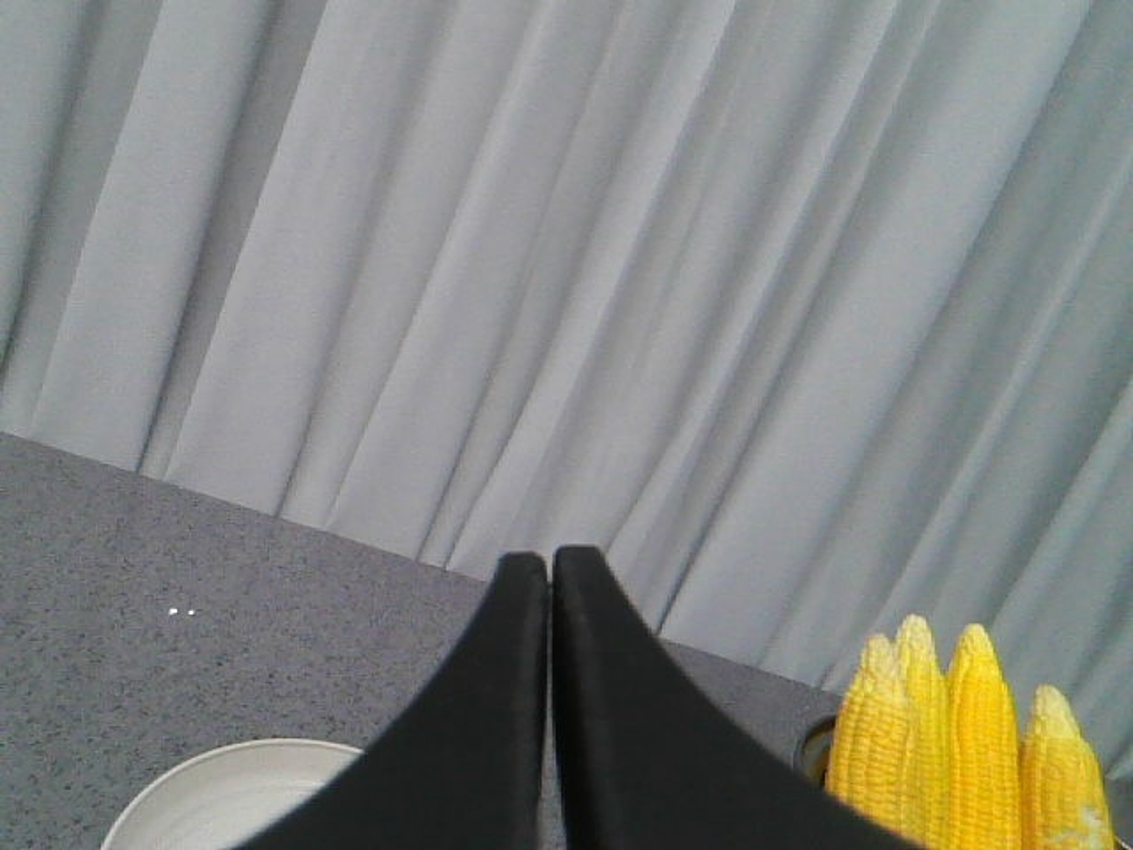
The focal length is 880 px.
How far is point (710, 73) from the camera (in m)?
0.715
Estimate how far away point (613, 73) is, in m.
0.710
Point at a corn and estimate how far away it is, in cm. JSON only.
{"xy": [1064, 792], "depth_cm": 47.5}
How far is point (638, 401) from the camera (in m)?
0.794
